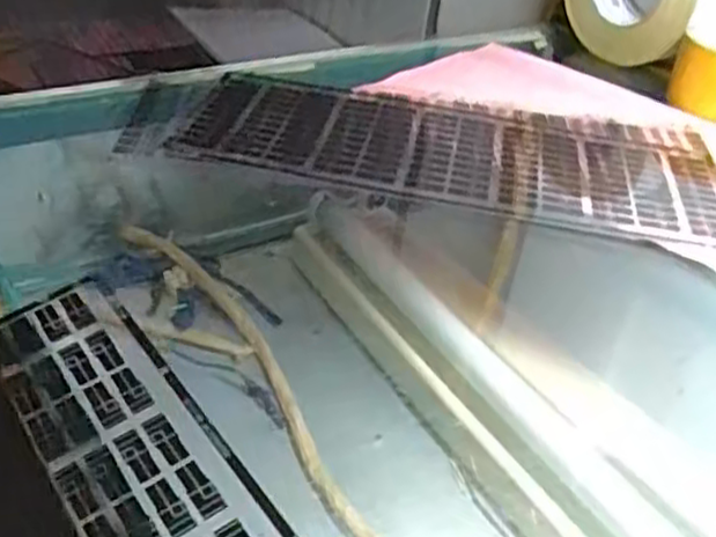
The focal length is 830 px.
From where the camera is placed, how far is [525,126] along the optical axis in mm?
603

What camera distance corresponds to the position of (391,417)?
1.916ft

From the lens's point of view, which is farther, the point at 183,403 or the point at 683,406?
the point at 683,406

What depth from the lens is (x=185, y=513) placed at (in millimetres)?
289

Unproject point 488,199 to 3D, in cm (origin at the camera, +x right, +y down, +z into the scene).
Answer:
(8.0, -4.2, 50.9)

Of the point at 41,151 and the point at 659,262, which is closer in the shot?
the point at 41,151

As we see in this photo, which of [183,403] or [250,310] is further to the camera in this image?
[250,310]

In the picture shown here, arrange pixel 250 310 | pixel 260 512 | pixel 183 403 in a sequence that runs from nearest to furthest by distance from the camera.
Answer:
pixel 260 512
pixel 183 403
pixel 250 310

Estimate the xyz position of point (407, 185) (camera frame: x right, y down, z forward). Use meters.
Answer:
(0.031, -0.051, 0.518)

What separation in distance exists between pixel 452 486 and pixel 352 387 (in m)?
0.113

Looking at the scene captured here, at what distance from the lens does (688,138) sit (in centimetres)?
62.6

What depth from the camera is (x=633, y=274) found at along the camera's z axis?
92.1cm

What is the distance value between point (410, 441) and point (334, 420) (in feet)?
0.191

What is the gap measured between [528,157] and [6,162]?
35.8 centimetres

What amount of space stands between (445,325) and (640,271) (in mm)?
436

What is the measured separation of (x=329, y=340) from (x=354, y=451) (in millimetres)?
109

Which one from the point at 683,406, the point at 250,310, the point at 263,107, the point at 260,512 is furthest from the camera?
the point at 683,406

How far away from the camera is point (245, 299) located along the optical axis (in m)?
0.679

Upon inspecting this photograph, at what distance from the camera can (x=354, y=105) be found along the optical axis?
1.972ft

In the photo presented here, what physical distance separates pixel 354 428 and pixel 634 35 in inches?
16.44

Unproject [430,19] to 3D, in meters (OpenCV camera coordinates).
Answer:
(0.093, -0.320, 1.069)

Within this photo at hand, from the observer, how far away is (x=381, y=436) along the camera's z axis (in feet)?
1.870

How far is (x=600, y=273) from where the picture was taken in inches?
36.35
